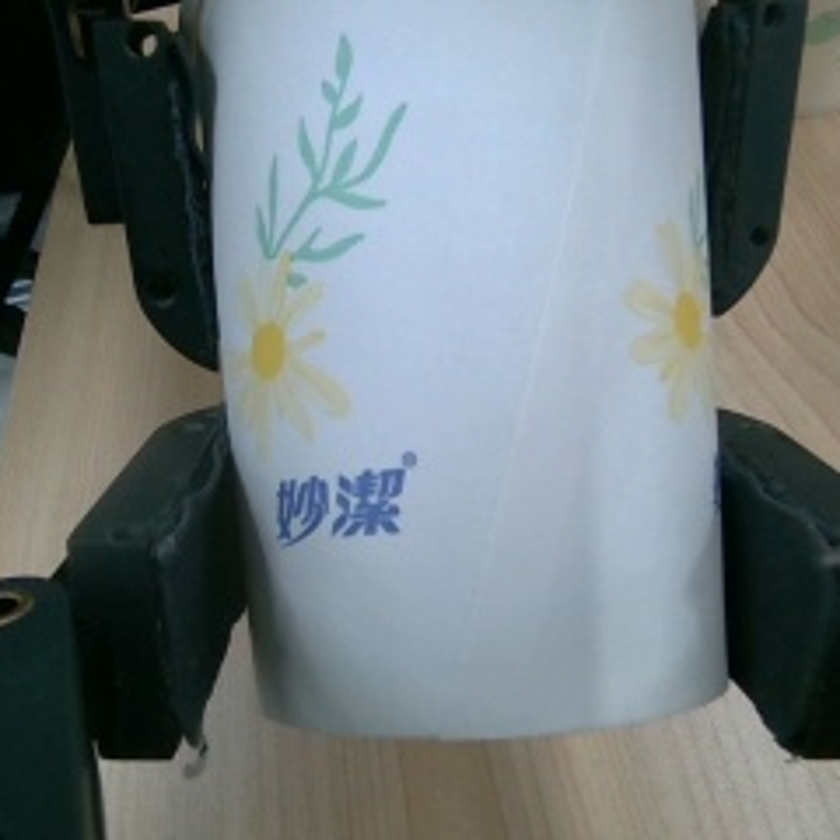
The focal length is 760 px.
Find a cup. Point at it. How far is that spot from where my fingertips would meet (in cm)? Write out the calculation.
Where the fingertips would meet: pixel (457, 464), depth ≈ 11.2 cm
Cup: pixel (481, 351), depth ≈ 6.8 cm
Ahead = object depth − fingertip depth = 6.8 − 11.2 = -4.4 cm
Right of the fingertips ≈ -0.1 cm
Down from the fingertips ≈ -1.3 cm
Straight-line distance = √(ahead² + right² + down²) = √((-4.4)² + (-0.1)² + (-1.3)²) = 4.6 cm
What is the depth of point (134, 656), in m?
0.066
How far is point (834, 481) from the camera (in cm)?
7.6
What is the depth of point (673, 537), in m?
0.073
